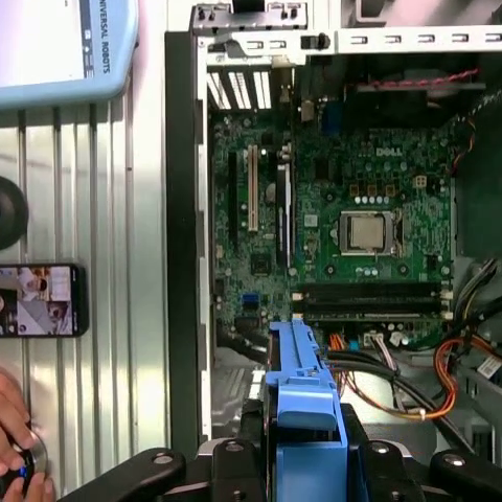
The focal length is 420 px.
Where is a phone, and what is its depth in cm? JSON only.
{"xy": [13, 299], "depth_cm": 44.0}
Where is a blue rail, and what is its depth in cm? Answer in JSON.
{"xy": [300, 382], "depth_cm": 13.9}
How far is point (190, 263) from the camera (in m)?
0.27
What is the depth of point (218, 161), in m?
0.43
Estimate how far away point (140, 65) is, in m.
0.45
